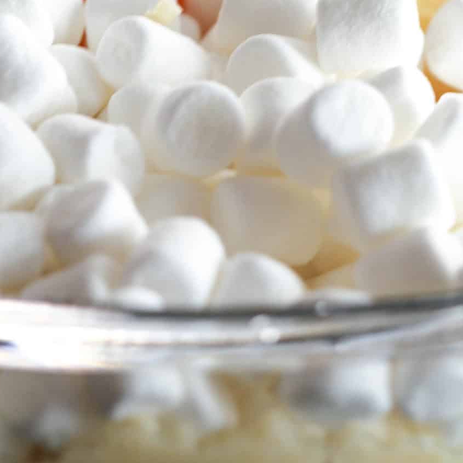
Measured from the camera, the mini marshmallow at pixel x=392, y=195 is 30cm away.
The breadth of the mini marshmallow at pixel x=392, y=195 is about 1cm.
